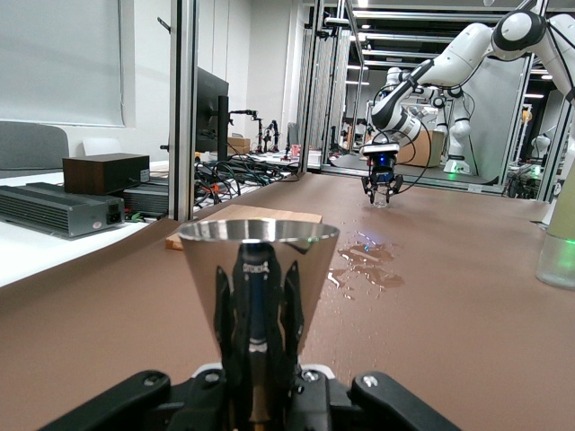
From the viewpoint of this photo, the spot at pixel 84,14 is 8.1 ft away.
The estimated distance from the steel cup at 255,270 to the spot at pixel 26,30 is 9.3 ft.
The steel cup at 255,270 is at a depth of 0.3 ft.
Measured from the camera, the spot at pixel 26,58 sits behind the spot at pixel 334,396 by 6.6 ft.
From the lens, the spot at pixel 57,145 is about 6.8 ft away.
